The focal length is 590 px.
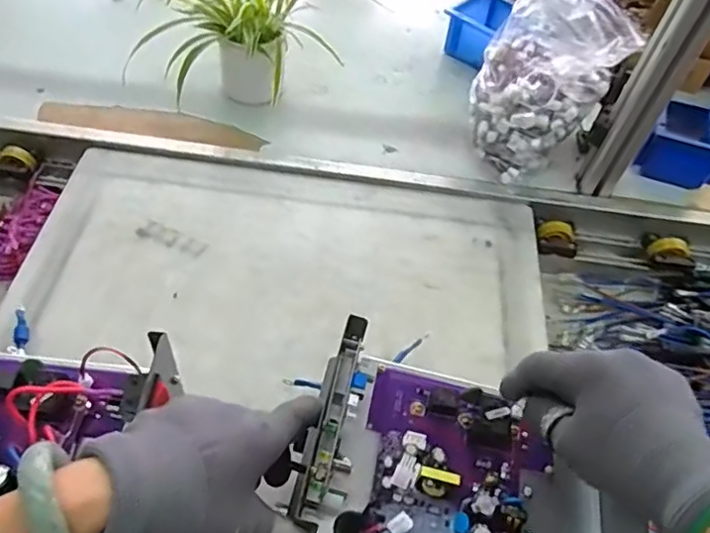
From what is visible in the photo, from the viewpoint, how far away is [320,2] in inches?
39.54

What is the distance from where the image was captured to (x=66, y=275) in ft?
2.156

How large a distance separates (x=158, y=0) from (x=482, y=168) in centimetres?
65.3

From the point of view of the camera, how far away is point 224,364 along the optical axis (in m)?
0.608

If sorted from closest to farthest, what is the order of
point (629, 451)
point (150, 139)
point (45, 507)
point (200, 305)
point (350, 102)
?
point (45, 507) → point (629, 451) → point (200, 305) → point (150, 139) → point (350, 102)

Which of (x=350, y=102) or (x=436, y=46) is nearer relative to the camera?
(x=350, y=102)

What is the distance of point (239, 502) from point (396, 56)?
2.616 ft

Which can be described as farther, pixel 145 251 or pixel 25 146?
pixel 25 146

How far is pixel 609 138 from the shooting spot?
73.4 centimetres

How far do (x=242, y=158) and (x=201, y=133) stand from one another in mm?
93

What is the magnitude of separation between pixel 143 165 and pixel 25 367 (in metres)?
0.403

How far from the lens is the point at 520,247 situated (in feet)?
2.461

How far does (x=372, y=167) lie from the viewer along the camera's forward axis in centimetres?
79.4

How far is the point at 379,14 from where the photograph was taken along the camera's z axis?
3.356 feet

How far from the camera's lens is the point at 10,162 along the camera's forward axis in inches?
30.76

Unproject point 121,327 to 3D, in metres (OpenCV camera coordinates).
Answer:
(-0.250, 0.065, 0.611)

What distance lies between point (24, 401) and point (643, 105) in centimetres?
68.2

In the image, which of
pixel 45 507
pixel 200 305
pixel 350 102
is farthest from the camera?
pixel 350 102

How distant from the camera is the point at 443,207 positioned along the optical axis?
30.33 inches

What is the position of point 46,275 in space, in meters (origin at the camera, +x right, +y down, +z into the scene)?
(-0.358, 0.011, 0.658)

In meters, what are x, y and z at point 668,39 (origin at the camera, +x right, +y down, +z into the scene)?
(0.315, -0.230, 0.623)

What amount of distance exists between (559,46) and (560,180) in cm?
17.0

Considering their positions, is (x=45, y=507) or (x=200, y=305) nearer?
(x=45, y=507)
